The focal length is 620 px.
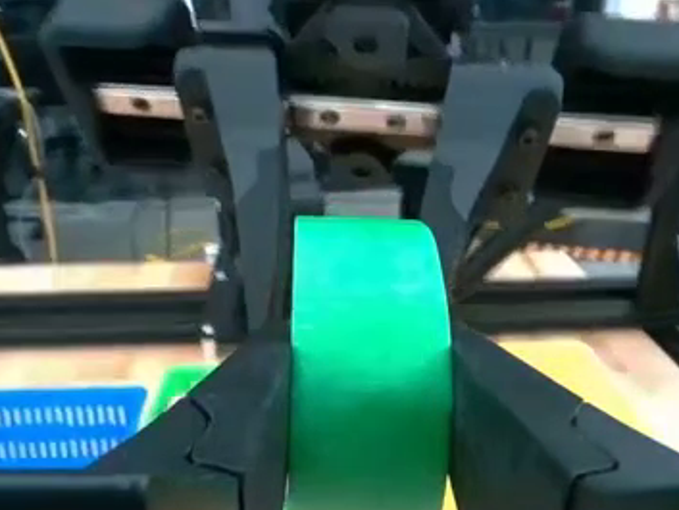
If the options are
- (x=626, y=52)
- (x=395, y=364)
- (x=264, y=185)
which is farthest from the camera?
(x=626, y=52)

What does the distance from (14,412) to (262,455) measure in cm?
41.2

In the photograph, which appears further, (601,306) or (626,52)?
(601,306)

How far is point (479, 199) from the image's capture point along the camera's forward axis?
14.5 cm

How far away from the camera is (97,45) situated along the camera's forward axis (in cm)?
17.5

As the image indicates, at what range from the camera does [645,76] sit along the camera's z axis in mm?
172

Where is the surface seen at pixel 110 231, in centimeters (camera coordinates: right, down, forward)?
(-116.3, -11.7, 309.2)

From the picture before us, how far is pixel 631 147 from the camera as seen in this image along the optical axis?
0.620ft

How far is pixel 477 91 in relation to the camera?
157 millimetres

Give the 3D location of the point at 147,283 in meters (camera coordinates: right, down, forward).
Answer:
(-0.206, 0.031, 0.656)

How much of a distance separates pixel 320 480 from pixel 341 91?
12.2 centimetres

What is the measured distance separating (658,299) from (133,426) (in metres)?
0.472

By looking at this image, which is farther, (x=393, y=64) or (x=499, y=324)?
(x=499, y=324)

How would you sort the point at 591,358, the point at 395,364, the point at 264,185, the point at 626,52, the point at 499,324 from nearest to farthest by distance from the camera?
the point at 395,364
the point at 264,185
the point at 626,52
the point at 591,358
the point at 499,324

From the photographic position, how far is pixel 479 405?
8.3cm

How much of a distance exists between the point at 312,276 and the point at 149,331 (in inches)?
19.52

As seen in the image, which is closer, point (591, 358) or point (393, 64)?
point (393, 64)

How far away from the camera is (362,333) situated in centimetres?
9.4

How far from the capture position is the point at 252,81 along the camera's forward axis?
0.161 meters

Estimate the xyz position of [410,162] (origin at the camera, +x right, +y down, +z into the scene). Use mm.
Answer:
(21, -28, 187)

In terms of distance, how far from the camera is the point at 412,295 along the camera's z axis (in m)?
0.099

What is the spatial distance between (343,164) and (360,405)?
4.50 inches

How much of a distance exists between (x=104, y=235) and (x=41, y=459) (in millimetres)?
2807
